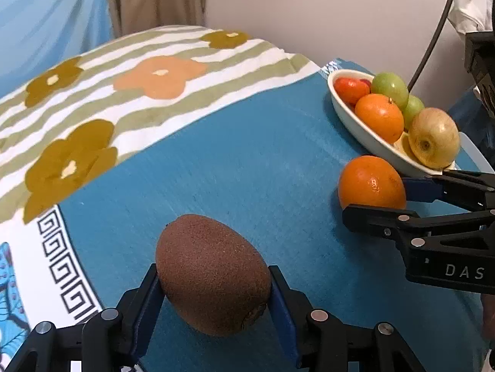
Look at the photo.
How much is the width of the brown fuzzy kiwi at column 215, row 280? No need to be exact.
Answer:
About 2 in.
How much distance lies between the orange at column 368, row 180 and the bowl at column 398, row 154, point to point? No need to be exact.
Answer:
About 3 in.
Depth-wise, which is further back, the bowl at column 398, row 154 or the orange at column 368, row 180?
Answer:
The bowl.
